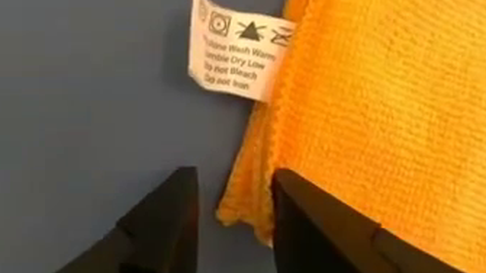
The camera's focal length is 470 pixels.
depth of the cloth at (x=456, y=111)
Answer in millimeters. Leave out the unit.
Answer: 123
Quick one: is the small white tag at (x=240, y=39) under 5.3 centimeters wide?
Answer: yes
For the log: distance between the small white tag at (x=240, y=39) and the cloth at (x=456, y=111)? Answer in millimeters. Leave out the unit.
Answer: 60
